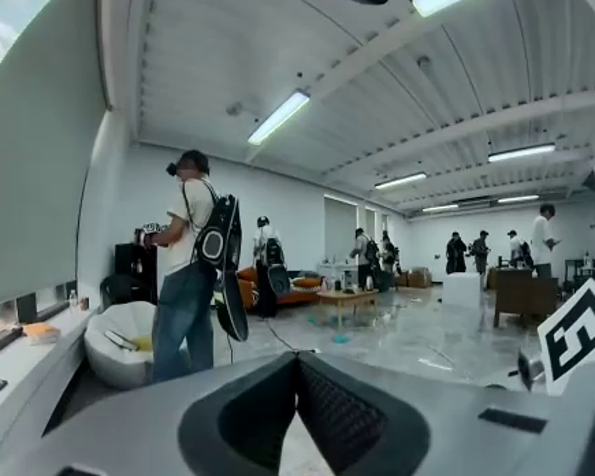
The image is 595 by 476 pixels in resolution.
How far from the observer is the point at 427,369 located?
4.167ft

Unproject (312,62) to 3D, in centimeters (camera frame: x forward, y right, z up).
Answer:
(177.8, 16.3, 180.9)

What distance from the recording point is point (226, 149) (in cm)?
342.4

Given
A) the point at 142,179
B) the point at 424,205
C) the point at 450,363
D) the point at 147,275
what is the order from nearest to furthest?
the point at 450,363
the point at 147,275
the point at 142,179
the point at 424,205

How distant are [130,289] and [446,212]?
688.2cm

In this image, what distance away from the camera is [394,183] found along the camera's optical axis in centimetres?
424.1

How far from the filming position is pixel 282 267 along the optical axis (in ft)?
9.423

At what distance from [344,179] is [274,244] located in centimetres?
280.6

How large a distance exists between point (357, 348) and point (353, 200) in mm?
4231

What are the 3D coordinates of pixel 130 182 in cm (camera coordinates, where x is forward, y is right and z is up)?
(258.7, -252.6, 88.3)

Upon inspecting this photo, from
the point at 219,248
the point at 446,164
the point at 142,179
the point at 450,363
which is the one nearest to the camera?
the point at 219,248

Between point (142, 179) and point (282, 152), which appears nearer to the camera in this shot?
point (142, 179)

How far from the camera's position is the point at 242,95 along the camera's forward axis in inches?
88.09

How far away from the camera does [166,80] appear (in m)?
1.808

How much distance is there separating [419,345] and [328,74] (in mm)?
2948

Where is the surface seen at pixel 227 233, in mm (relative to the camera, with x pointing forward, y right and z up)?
(1043, -363, 27)

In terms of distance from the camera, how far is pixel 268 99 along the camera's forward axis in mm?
2340

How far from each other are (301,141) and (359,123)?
3.304 ft

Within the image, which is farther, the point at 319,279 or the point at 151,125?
the point at 319,279

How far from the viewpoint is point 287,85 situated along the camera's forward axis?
2.117 meters

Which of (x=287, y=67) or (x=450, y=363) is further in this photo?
(x=287, y=67)

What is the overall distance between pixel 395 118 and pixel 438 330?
285.8 cm

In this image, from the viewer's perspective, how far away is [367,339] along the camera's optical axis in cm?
199.7
